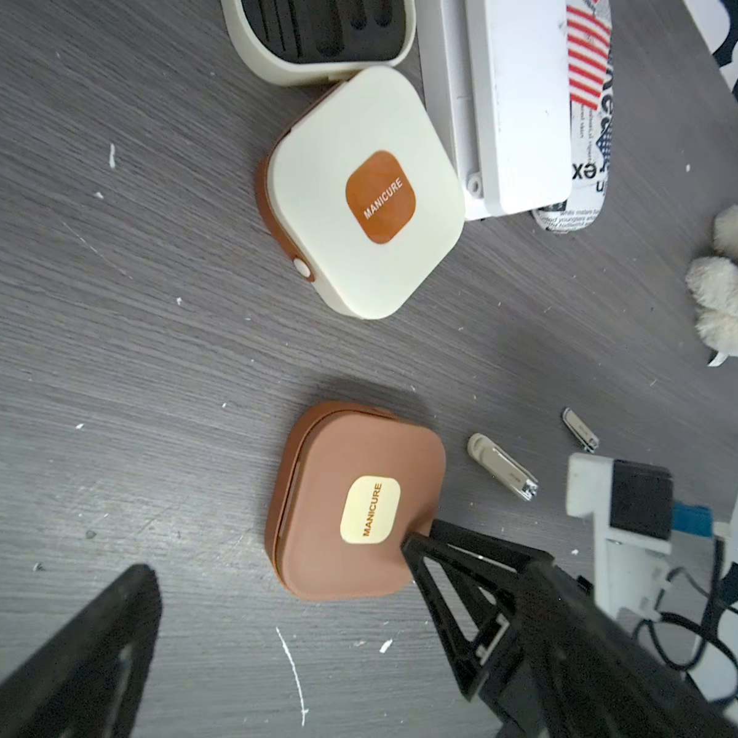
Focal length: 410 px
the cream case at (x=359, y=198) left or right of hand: right
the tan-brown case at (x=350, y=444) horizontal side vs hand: right
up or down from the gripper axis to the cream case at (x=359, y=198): up
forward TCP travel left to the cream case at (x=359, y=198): 16.9 cm
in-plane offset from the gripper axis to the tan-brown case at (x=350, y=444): 1.2 cm to the right; 6.6 cm down
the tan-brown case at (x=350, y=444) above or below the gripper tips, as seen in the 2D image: above
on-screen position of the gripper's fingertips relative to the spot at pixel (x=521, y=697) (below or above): above
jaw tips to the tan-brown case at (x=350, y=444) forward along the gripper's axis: 13.4 cm
